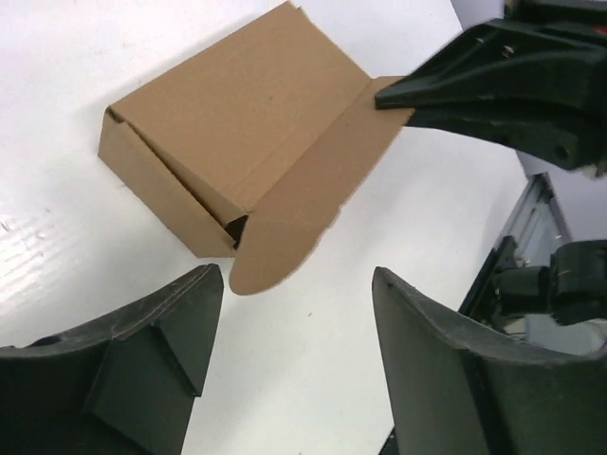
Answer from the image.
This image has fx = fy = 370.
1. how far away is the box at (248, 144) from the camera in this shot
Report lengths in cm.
21.5 centimetres.
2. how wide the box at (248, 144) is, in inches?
7.1 inches.
